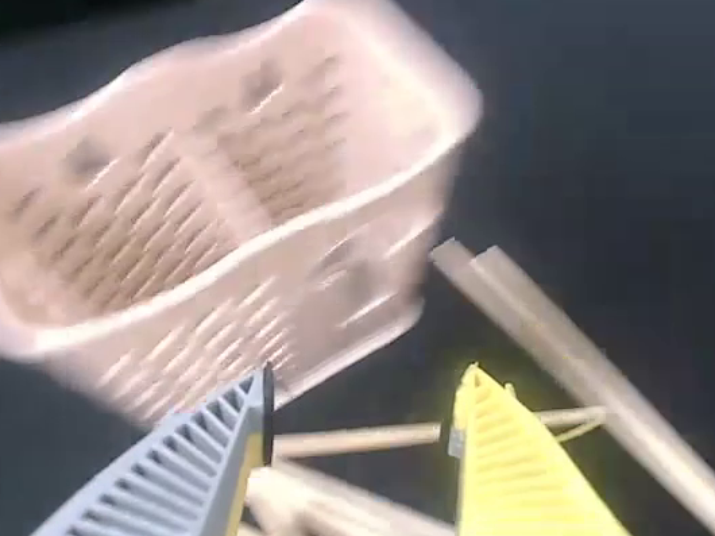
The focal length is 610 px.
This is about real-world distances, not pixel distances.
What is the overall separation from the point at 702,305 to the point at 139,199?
11.40 inches

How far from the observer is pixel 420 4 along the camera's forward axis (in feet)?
1.458

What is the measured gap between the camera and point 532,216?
36.1cm

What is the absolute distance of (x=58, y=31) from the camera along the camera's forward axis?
437 millimetres

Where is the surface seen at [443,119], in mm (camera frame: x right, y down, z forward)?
(27, -47, 194)

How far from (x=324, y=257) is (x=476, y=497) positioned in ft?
0.370

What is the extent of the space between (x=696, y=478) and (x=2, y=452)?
0.335m

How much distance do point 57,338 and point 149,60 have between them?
0.321 metres

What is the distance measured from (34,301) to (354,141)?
0.135m

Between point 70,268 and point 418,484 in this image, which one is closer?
point 70,268

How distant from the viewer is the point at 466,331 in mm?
328

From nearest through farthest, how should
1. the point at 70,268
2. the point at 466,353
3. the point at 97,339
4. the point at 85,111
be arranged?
the point at 97,339, the point at 85,111, the point at 70,268, the point at 466,353

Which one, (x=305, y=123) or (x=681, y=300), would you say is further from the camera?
(x=681, y=300)

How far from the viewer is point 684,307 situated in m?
0.336

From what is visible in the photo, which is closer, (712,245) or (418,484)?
(418,484)

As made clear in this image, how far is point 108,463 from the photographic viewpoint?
0.969ft

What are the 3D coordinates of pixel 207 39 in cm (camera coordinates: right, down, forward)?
(-10.6, -16.1, 43.1)

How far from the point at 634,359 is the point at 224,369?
0.699 feet

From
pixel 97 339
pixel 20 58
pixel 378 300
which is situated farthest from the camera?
pixel 20 58

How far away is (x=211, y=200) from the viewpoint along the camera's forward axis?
10.00 inches

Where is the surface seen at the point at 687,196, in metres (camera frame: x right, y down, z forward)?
(0.192, -0.042, 0.368)

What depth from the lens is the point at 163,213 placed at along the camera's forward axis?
0.796 feet

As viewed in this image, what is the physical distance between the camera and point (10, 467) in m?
0.295
